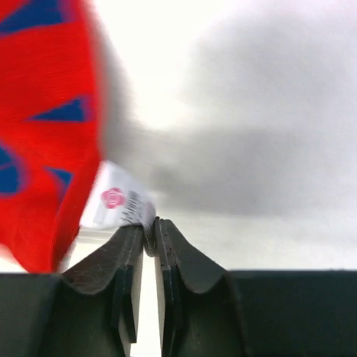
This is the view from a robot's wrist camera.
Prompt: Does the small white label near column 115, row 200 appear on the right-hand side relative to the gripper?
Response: no

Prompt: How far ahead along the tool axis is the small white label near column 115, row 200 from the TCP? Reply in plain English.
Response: The along-axis distance from the fingertips to the small white label near column 115, row 200 works out to 0.6cm.

